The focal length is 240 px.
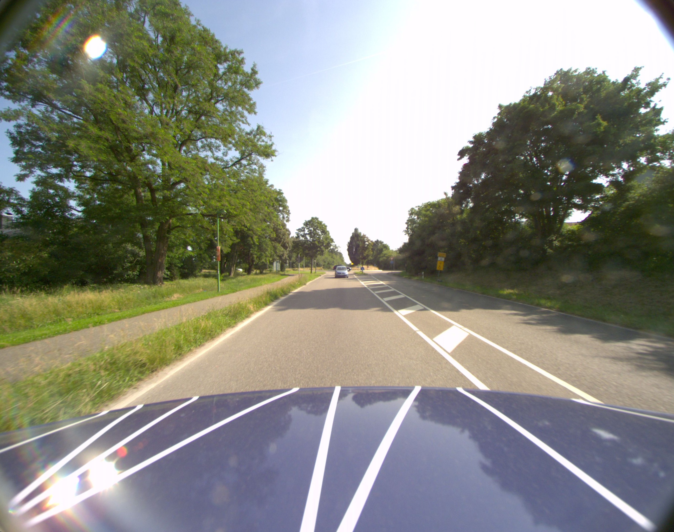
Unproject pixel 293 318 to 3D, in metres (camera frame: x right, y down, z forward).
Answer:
(-1.48, 1.63, 7.84)

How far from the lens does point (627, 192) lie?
1208 centimetres

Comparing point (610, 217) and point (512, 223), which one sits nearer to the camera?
point (610, 217)

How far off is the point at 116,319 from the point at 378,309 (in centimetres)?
895

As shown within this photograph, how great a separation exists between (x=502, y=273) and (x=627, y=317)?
12.3 meters

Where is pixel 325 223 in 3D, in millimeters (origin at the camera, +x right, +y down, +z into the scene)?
(-2313, -8191, 43118)

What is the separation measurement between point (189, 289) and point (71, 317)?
23.7ft

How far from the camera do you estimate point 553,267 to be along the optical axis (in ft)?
49.2

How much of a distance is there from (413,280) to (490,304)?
16.8m

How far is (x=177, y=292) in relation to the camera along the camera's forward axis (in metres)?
12.4

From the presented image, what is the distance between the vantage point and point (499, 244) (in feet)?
71.9

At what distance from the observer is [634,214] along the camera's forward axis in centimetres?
1130

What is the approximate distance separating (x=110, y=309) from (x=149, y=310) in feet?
3.76

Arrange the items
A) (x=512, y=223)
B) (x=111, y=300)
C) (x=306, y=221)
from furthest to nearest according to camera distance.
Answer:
(x=306, y=221)
(x=512, y=223)
(x=111, y=300)

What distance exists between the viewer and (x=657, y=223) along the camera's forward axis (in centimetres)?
985

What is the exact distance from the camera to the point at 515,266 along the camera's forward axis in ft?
58.1

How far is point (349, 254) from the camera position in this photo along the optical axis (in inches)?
2669

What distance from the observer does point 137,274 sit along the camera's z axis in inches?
871

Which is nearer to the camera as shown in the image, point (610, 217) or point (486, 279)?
point (610, 217)

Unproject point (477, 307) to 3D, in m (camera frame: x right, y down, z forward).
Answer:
(5.54, 1.56, 9.46)

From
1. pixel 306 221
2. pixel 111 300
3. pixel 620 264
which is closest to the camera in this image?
pixel 111 300

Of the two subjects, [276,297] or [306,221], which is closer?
[276,297]

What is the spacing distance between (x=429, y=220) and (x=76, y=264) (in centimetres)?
3618
